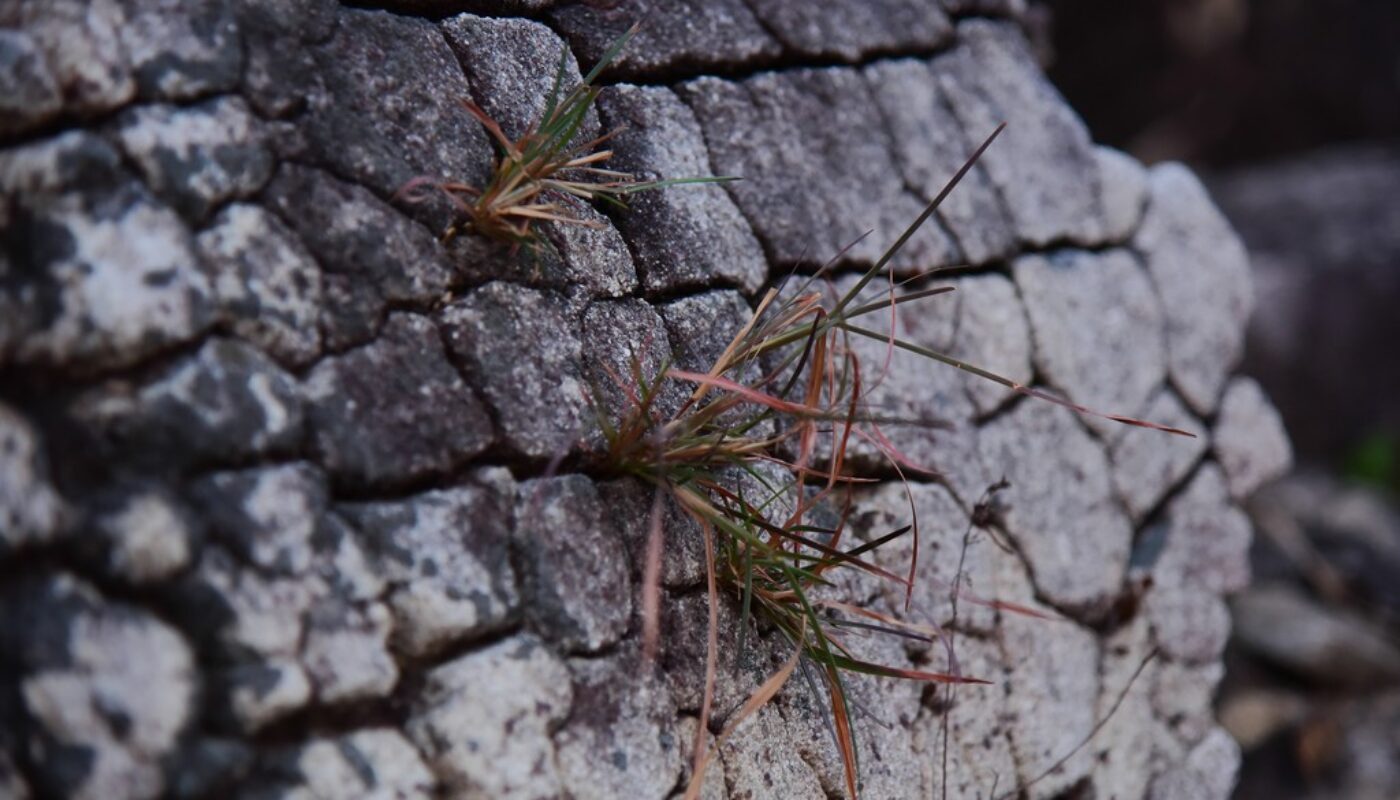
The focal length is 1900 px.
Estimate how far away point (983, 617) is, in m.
0.878
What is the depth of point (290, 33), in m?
0.715
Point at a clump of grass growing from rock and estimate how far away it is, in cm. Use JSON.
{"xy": [542, 168], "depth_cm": 74.0}
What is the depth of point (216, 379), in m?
0.653
